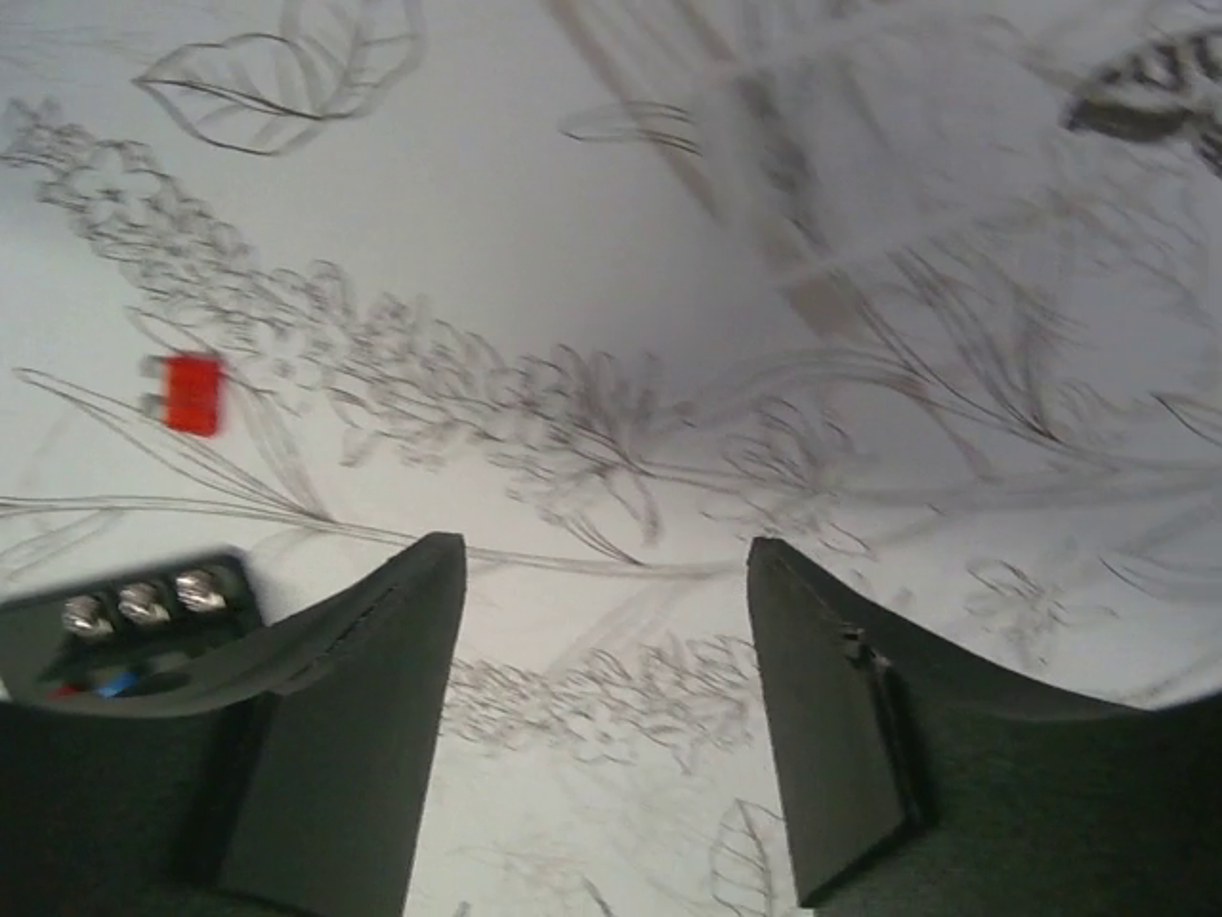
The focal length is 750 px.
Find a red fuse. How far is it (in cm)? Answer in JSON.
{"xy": [188, 409], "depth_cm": 18.7}
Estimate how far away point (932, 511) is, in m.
0.20
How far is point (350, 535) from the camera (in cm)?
19.6
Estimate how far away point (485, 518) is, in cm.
19.7
